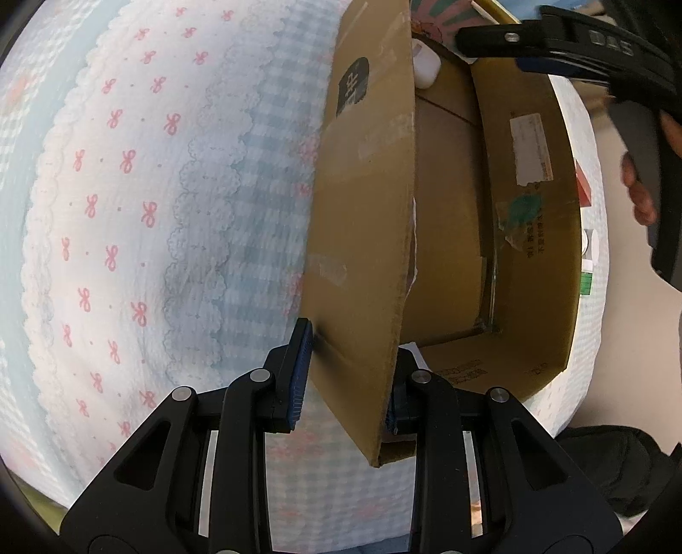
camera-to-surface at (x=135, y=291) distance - 11 cm
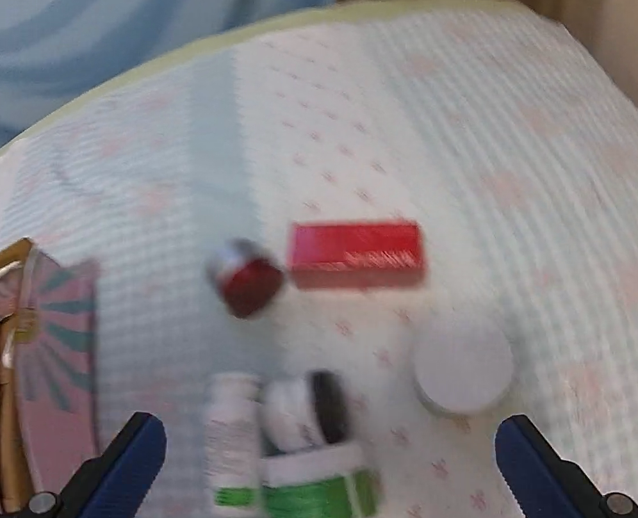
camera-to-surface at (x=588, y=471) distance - 22 cm
